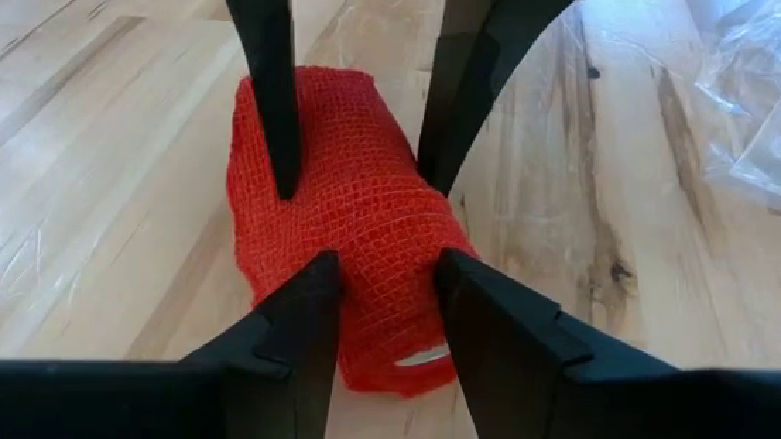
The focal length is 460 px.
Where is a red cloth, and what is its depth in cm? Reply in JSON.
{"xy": [367, 212], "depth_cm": 11.8}
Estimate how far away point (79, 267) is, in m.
0.17
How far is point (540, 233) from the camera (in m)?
0.17
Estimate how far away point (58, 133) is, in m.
0.21
